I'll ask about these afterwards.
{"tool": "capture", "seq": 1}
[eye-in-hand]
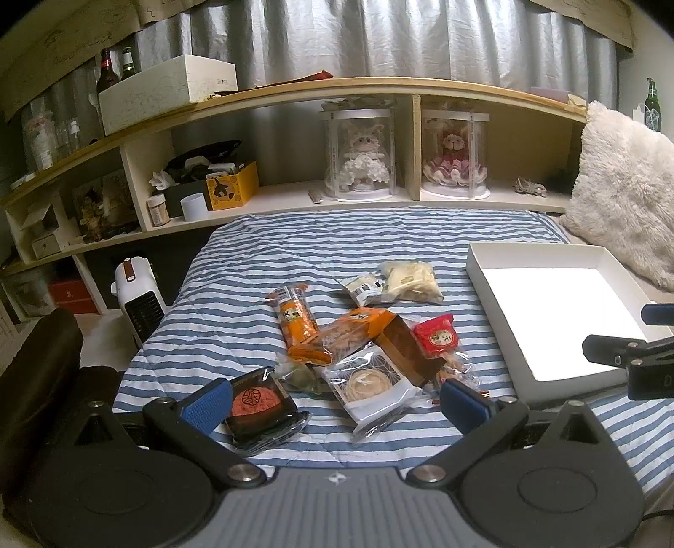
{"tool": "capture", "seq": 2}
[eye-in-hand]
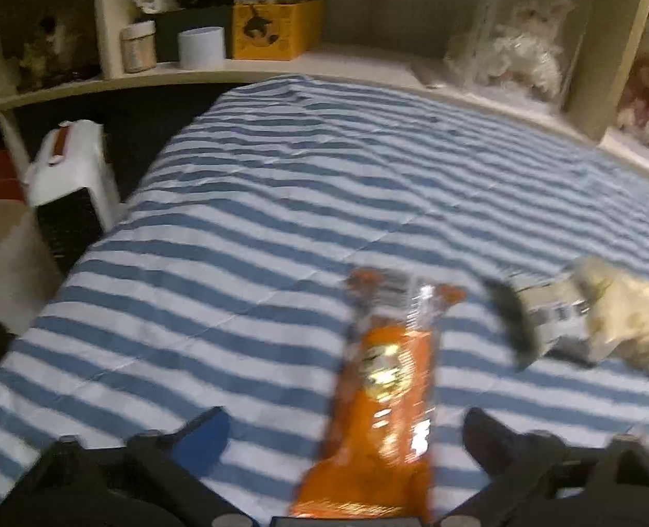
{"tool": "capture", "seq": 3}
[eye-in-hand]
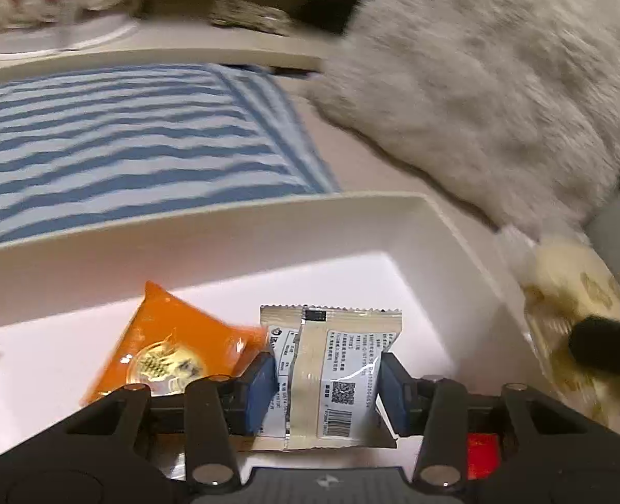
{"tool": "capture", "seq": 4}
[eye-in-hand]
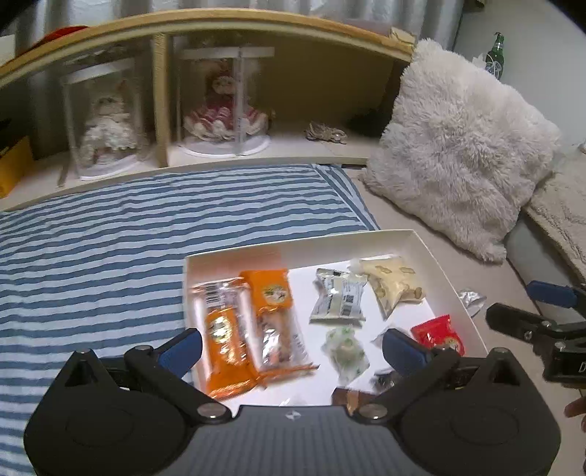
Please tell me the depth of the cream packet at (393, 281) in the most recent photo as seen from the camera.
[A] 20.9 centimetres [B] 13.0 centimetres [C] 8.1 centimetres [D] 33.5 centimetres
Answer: D
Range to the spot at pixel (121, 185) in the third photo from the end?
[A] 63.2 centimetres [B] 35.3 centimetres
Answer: A
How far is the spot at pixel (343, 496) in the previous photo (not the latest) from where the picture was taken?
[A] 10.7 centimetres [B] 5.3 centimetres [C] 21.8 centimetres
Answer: B
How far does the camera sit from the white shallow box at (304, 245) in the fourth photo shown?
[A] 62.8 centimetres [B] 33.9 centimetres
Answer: B
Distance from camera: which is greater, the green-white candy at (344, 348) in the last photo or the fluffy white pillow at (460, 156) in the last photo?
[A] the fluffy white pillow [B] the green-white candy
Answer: A
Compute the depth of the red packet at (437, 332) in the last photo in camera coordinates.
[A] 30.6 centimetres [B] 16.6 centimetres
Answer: A
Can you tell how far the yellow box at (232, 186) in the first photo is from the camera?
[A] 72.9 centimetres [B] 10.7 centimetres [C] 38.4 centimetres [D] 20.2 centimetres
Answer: A
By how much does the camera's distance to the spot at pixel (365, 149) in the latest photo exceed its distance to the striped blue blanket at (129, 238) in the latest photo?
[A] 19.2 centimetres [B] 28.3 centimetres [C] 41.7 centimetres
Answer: B
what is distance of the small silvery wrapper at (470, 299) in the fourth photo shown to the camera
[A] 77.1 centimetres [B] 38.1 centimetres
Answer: B
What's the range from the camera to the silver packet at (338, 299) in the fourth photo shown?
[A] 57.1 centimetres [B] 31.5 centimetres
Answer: B
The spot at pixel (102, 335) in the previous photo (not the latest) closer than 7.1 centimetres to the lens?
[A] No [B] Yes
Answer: A
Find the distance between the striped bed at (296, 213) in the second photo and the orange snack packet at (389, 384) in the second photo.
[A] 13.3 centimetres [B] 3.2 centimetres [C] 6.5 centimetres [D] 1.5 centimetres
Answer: A
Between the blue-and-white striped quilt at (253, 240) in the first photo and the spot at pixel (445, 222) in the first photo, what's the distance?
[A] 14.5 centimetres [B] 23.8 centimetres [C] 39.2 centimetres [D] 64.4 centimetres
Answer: C
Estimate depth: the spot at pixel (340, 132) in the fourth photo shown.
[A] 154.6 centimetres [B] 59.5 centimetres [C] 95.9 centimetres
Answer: B
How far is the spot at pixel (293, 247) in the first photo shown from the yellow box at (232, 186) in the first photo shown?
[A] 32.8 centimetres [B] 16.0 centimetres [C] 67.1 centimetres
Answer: A
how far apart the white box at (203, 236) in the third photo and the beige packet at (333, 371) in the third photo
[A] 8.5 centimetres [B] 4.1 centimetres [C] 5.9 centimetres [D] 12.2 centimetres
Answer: A
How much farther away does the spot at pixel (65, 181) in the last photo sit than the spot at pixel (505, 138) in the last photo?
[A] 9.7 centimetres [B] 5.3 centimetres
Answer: B
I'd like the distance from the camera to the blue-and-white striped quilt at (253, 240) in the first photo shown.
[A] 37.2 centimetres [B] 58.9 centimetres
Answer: B
